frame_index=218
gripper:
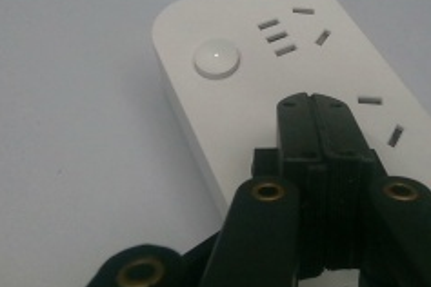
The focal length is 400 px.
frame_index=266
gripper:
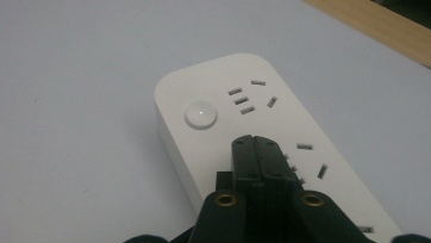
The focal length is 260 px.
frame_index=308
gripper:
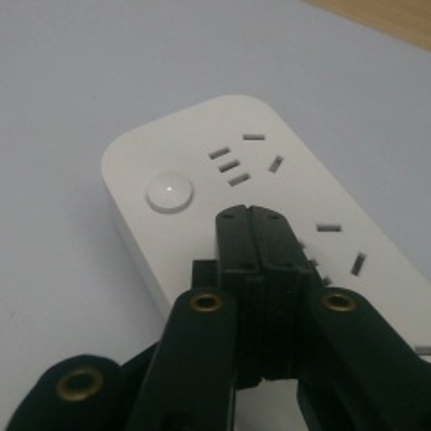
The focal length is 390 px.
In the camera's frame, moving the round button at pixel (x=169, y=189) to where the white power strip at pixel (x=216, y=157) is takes 0.015m right, 0.012m up and 0.011m forward.
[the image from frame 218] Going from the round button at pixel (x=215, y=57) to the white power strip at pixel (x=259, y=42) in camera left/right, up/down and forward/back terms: 0.014m right, 0.006m up and 0.005m forward.
